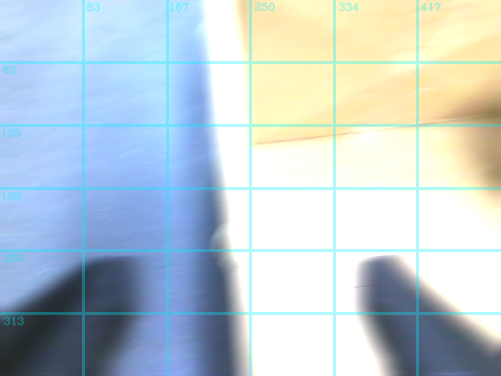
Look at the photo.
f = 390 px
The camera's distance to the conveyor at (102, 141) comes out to 41.2 centimetres.
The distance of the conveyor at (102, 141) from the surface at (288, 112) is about 20.9 centimetres.
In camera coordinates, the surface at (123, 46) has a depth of 47.2 centimetres.
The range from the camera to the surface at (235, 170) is 10.6 centimetres.
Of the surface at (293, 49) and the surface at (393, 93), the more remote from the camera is the surface at (393, 93).
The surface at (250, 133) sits 34.3 centimetres from the camera.
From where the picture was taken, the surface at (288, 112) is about 31.8 centimetres away.
